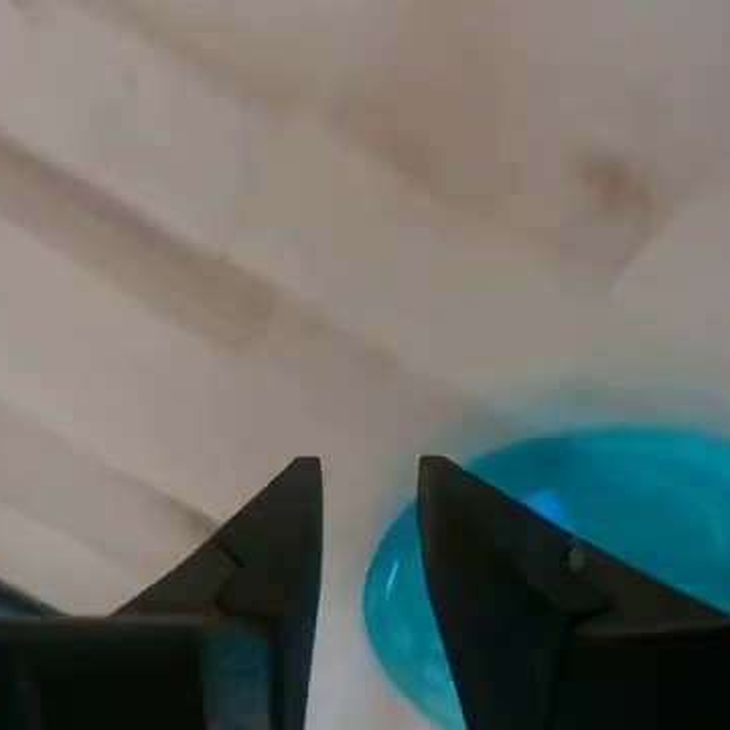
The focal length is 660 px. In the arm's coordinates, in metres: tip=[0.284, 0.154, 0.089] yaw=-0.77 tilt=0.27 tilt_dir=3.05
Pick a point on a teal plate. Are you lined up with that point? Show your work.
Teal plate: at (645, 536)
Going straight down, the gripper lands at: (407, 274)
Error right in the picture ≈ 0.085 m
Error up in the picture ≈ -0.083 m
Picture right, in the arm's axes = (cos(yaw), sin(yaw)) = (cos(-0.77), sin(-0.77)) = (0.718, -0.696)
Picture up, in the arm's axes = (-sin(yaw), cos(yaw)) = (0.696, 0.718)
Move = error right * picture right + error up * picture up = 0.085 * (0.718, -0.696) + (-0.083) * (0.696, 0.718) = (0.003, -0.119) m
New position = tip + move = (0.284, 0.154) + (0.003, -0.119) = (0.287, 0.035) m
Length of the move = sqrt(0.003^2 + (-0.119)^2) = 0.119 m
Lined up (within 0.02 m)? 0.119 >= 0.02, so no
